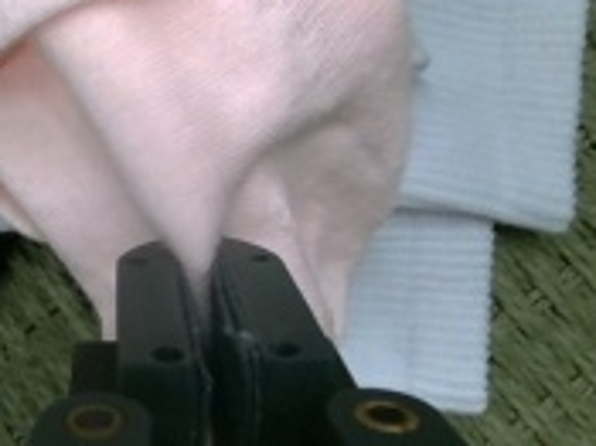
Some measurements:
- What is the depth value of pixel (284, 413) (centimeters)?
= 8.0
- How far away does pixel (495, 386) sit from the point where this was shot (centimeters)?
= 21.0
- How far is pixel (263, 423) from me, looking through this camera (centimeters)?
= 8.0
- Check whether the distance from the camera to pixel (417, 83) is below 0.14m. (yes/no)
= no
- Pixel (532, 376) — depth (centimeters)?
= 21.2
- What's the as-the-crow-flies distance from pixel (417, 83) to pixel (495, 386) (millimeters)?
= 82
